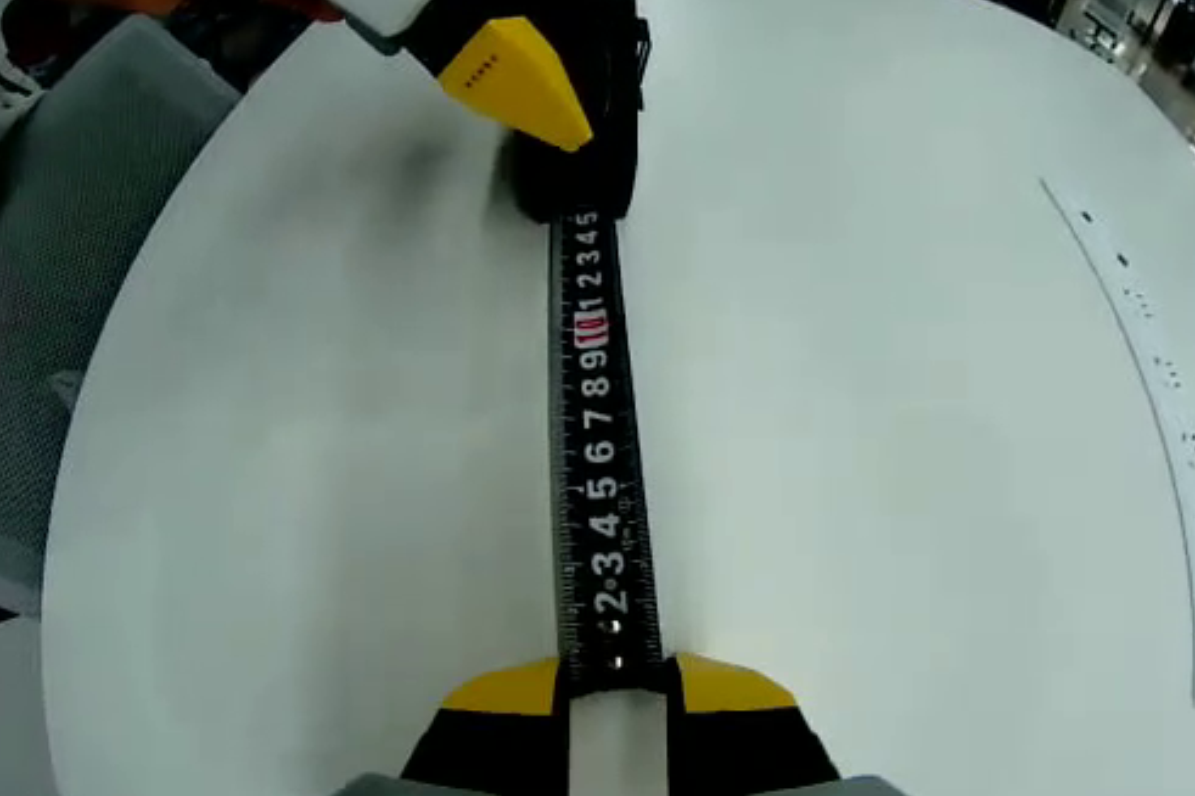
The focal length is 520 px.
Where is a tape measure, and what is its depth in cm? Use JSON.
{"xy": [609, 631], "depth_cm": 11.2}
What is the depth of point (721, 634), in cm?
12.6
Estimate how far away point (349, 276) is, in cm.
18.0
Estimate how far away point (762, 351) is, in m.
0.160
